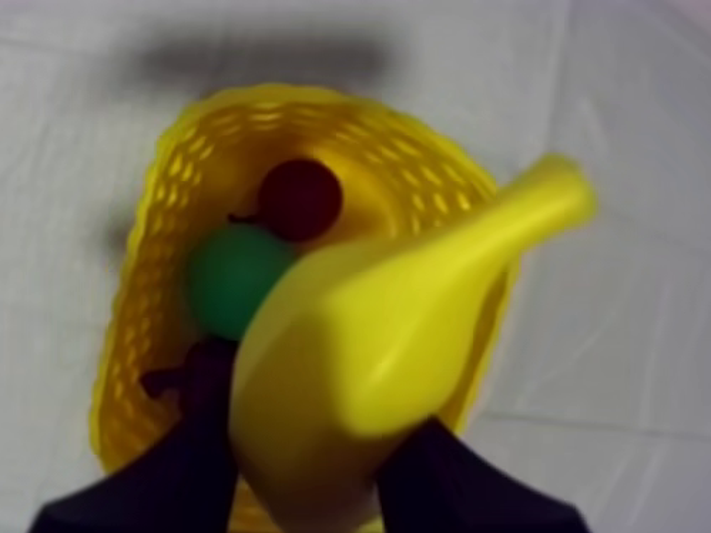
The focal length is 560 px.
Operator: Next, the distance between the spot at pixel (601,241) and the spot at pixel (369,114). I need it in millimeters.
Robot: 246 mm
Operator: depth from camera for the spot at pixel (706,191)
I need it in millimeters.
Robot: 417 mm
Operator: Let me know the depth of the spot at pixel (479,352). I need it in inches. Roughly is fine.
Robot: 11 in
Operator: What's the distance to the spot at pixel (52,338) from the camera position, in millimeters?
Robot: 301 mm
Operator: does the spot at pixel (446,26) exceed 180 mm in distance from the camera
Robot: yep
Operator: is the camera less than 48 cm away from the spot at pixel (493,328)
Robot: yep
